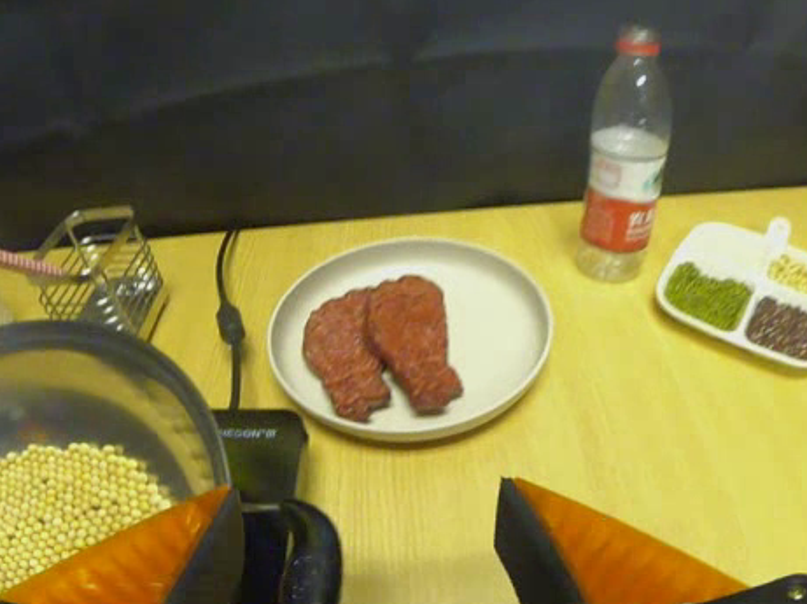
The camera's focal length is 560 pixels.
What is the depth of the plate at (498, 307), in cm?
41.3
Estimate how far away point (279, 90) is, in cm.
47.8
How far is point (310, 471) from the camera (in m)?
0.344
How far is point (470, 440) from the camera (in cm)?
34.8
